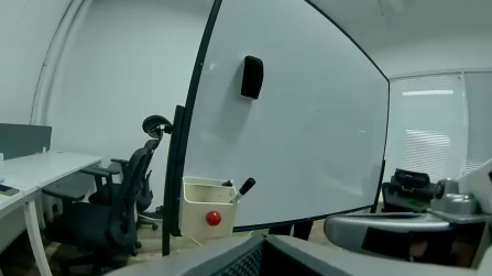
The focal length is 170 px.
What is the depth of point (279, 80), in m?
0.493
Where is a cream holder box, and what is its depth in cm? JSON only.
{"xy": [206, 203], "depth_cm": 31.7}
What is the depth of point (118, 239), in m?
0.725
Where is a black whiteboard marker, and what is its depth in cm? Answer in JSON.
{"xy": [243, 187], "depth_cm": 35.8}
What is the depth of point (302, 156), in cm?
57.2
